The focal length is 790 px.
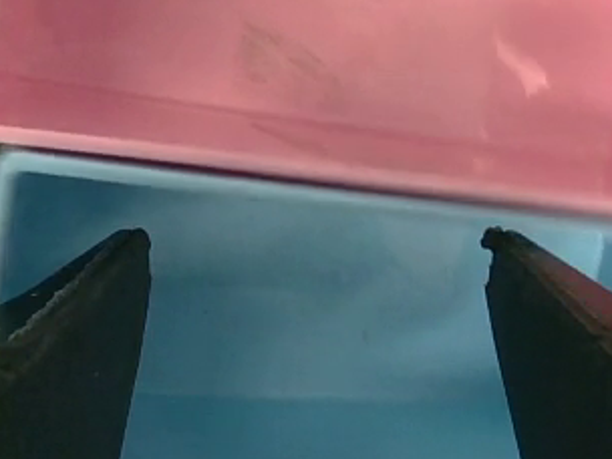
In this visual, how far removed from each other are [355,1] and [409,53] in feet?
0.064

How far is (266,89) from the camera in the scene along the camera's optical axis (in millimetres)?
186

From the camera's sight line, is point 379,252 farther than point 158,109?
Yes

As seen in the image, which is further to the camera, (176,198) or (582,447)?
(176,198)

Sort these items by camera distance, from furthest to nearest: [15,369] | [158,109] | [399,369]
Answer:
1. [399,369]
2. [158,109]
3. [15,369]

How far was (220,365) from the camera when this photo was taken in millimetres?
198

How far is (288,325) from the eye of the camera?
20.3 centimetres

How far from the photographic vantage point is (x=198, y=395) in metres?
0.198

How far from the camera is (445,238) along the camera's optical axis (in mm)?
213

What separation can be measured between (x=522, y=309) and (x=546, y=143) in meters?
0.102

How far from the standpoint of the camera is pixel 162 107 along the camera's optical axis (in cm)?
17.2

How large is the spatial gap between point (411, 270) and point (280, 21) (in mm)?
74

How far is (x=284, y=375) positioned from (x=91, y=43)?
9.5cm

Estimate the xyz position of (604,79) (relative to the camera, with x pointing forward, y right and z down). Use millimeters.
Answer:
(213, 83, -41)

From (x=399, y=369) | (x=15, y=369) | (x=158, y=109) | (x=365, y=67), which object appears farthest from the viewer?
(x=399, y=369)

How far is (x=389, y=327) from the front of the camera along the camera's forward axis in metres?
0.212

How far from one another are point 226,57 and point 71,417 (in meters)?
0.097

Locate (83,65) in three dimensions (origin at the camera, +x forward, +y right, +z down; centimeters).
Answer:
(17.0, -4.8, -3.6)

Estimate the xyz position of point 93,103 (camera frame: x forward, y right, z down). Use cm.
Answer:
(16.1, -4.4, -2.6)

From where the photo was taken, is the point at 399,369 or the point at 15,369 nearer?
the point at 15,369

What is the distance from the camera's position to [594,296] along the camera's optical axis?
0.354 ft

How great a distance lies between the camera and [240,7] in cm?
17.8

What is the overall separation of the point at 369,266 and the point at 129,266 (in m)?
0.081
